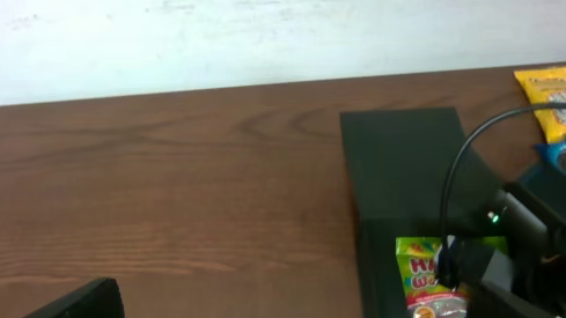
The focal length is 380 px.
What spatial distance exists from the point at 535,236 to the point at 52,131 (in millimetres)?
739

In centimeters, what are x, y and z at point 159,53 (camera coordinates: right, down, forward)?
(-22.5, -19.1, 69.0)

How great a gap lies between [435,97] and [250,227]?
399 millimetres

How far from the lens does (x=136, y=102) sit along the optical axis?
713 mm

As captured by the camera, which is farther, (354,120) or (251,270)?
(354,120)

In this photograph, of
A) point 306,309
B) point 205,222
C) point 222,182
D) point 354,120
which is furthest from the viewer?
point 354,120

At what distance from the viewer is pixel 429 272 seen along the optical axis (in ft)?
1.515

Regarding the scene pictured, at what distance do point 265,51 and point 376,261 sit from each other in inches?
16.59

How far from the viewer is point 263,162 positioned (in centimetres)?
61.2

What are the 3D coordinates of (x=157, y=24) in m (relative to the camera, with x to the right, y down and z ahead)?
(-0.213, -0.229, 0.648)

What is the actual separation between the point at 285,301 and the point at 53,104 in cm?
57.9

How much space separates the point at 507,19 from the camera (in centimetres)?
64.1

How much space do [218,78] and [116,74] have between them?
0.632 ft

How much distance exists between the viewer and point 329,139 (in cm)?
62.9

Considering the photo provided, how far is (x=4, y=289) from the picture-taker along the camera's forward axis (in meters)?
0.521

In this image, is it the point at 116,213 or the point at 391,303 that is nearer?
the point at 391,303

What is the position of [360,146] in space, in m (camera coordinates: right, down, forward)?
(0.124, -0.020, 0.601)

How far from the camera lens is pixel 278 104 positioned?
683 mm

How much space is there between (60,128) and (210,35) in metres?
0.320

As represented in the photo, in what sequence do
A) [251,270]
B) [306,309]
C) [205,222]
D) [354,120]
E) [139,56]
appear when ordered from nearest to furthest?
[306,309], [251,270], [205,222], [354,120], [139,56]

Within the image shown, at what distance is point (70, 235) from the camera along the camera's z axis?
561mm

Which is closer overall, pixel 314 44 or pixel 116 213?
pixel 116 213

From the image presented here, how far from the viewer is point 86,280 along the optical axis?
0.520 meters
